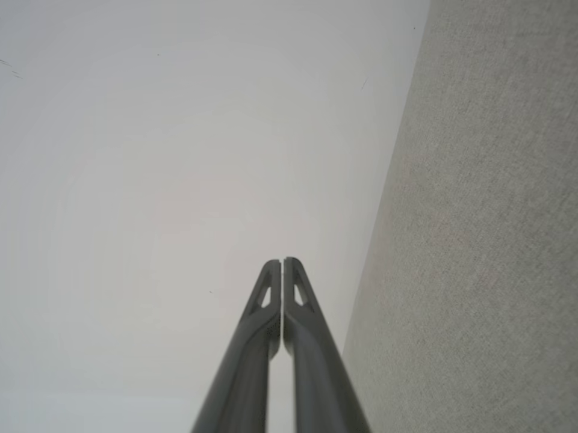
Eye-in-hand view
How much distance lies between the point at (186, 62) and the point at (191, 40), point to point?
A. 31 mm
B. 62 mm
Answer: A.
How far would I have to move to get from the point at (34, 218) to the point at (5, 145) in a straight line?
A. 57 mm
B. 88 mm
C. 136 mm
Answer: C.
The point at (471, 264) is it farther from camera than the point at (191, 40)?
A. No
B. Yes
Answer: A.
